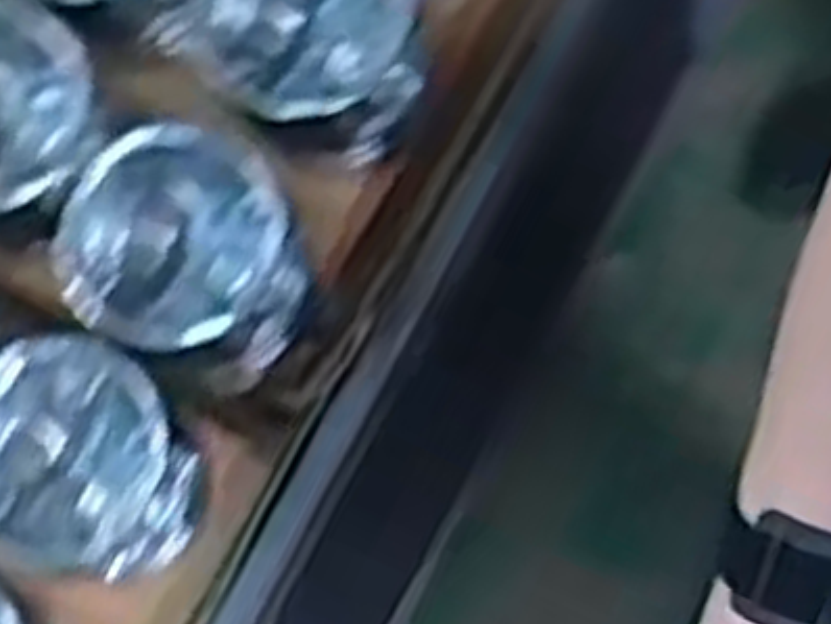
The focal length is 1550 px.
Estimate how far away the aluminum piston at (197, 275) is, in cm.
83.2
